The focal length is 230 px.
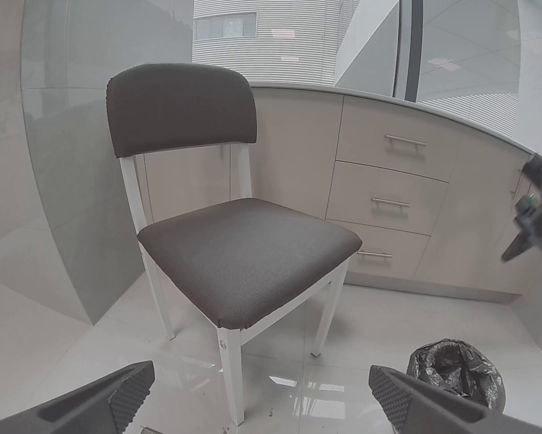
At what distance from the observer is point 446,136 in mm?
695

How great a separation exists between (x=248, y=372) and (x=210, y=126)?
2.287 ft

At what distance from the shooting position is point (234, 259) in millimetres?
366

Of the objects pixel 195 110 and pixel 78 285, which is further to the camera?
pixel 78 285

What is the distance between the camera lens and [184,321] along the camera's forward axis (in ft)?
2.46

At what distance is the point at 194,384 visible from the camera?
0.53 meters

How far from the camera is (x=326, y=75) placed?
125.5 cm

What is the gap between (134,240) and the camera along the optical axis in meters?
0.92

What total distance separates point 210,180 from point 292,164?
322 millimetres

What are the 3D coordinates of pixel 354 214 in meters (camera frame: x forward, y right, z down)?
(0.860, 0.318, -0.015)

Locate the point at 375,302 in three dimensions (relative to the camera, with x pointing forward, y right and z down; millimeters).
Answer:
(934, 476, 367)

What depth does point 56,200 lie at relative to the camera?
1.679 feet

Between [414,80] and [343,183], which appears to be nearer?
[343,183]

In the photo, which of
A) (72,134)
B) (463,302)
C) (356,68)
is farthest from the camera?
(356,68)

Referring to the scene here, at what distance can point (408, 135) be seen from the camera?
0.72 meters

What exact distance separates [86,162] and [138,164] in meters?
0.28

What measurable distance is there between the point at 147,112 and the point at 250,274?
39.5 centimetres

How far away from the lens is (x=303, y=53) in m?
1.22

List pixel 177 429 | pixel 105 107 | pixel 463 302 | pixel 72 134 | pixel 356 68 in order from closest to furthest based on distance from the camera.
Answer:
pixel 177 429
pixel 72 134
pixel 105 107
pixel 463 302
pixel 356 68

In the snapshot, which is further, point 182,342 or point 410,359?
point 182,342

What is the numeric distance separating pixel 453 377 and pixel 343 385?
0.32 m

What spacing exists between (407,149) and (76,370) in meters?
1.33

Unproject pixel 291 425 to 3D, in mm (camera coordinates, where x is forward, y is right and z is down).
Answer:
(444, 62, 533)
